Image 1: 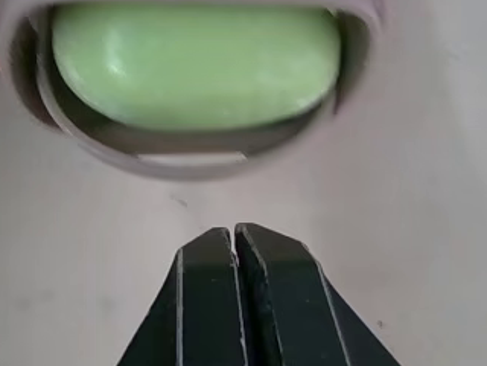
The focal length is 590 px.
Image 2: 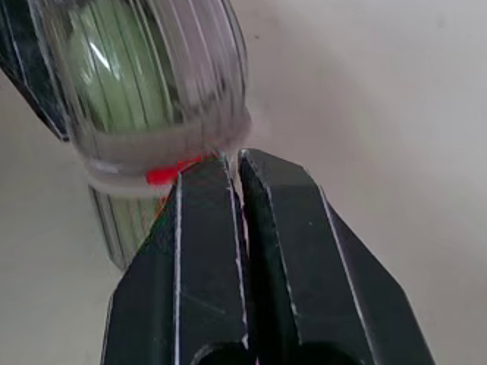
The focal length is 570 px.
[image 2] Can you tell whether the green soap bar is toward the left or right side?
left
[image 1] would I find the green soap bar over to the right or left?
left
